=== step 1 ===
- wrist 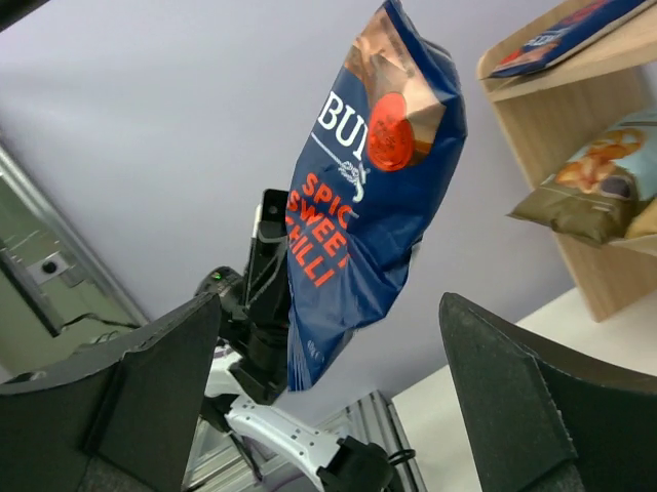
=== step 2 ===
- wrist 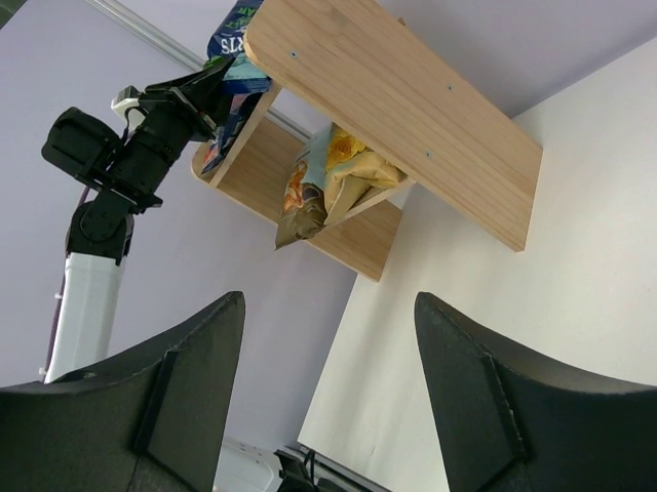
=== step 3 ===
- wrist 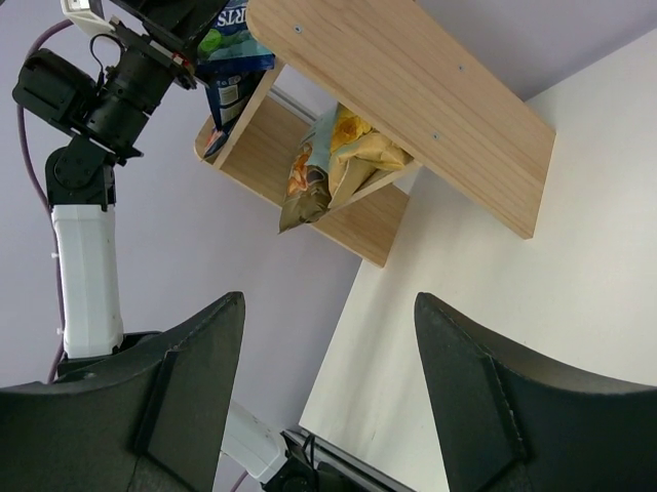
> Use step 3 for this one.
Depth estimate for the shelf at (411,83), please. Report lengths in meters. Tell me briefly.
It's roughly 0.51m from the lens.
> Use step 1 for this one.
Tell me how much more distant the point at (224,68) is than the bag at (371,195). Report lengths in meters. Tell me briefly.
0.52m more distance.
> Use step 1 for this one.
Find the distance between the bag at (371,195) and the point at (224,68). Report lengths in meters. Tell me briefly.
roughly 0.63m
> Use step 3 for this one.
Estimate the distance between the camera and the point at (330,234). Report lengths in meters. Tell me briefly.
Somewhere near 0.87m.
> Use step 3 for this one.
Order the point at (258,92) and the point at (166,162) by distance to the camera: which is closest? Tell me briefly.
the point at (258,92)
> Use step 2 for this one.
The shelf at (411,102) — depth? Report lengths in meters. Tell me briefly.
I'd say 0.54m.
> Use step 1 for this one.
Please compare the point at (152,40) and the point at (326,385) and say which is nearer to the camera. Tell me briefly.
The point at (152,40) is nearer the lens.
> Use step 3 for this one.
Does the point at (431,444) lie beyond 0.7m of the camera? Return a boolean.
False
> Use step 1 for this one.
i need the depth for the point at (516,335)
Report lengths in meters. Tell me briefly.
About 0.10m from the camera.
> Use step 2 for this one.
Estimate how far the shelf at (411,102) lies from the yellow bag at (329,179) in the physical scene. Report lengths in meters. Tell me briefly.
It comes to 0.16m.
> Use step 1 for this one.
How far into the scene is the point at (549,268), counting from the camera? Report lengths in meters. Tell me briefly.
Somewhere near 0.82m.
